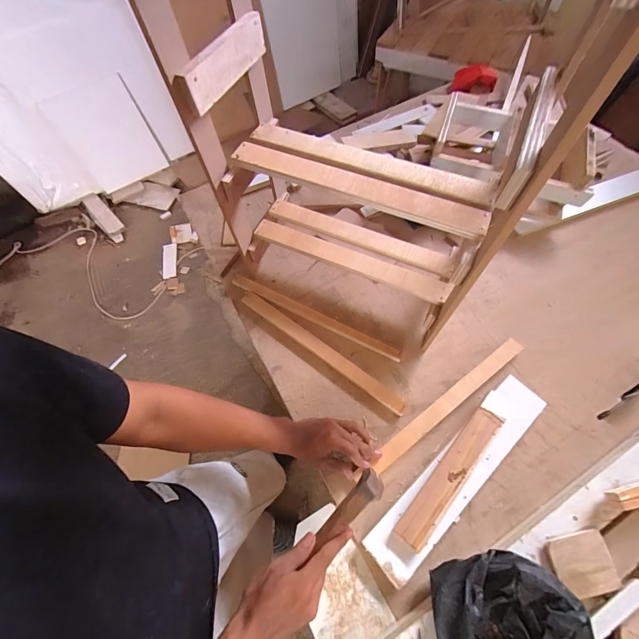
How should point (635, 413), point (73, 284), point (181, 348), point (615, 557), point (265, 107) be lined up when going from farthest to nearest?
point (73, 284) → point (181, 348) → point (265, 107) → point (635, 413) → point (615, 557)

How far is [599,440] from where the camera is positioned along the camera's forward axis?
559 millimetres

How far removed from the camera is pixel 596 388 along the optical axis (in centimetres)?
59.9

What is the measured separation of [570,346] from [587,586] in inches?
16.26

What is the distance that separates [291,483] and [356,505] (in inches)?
34.17

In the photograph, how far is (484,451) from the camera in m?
0.537

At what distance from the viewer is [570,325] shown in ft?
2.169

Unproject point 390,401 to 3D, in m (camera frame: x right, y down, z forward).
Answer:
(0.139, 0.160, 0.591)

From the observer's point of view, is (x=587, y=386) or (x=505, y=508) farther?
(x=587, y=386)

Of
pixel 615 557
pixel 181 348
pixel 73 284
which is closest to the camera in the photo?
pixel 615 557

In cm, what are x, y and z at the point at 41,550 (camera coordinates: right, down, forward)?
(-20.6, 17.1, 22.4)

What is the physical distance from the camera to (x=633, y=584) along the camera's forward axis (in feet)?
1.415

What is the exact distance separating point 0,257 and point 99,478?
213.2 cm

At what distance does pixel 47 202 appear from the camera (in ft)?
5.790

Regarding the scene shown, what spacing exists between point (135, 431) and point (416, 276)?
0.537m

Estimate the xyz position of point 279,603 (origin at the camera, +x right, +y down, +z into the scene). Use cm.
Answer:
(-4.9, 34.4, 36.6)

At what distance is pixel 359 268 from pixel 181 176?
1763 millimetres

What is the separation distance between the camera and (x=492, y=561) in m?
0.433

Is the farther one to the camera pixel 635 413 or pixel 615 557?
pixel 635 413

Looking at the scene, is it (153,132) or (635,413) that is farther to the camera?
(153,132)

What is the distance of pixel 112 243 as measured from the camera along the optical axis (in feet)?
5.684

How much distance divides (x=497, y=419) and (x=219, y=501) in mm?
520

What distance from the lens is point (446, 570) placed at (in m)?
0.444
